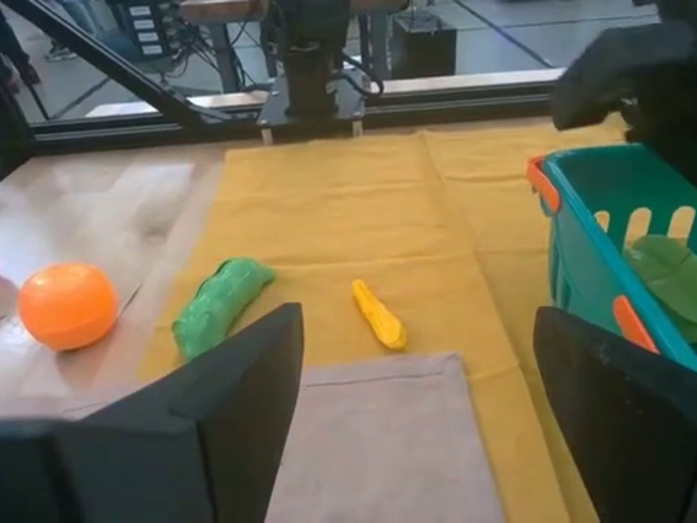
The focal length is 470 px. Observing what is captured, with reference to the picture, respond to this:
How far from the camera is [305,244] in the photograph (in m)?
0.38

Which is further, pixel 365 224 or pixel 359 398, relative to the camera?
pixel 365 224

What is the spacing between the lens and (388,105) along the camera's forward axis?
1.870 ft

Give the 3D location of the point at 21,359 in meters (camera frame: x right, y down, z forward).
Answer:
(-0.205, 0.062, 0.307)

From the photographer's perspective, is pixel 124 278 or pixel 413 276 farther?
pixel 124 278

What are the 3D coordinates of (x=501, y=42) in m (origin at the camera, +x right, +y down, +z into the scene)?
(1.235, -1.758, 3.708)

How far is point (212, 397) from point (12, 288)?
0.38 metres

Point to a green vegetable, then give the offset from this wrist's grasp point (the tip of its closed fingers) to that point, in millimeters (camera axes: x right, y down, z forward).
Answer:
(218, 302), offset (-96, 8, 188)

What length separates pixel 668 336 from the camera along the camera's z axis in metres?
0.14

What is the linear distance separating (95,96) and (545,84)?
11.603ft

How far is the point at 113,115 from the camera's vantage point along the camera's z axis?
62.0 centimetres

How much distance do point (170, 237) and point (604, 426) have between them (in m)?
0.38

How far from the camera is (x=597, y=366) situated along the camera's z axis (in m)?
0.08

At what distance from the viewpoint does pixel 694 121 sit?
192 millimetres

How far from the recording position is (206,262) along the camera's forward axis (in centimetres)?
37.1

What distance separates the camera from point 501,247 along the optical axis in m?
0.35

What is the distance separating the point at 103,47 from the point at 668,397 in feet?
2.01

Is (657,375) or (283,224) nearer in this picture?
(657,375)

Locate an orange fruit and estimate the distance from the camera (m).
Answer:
(66, 304), 0.291 m
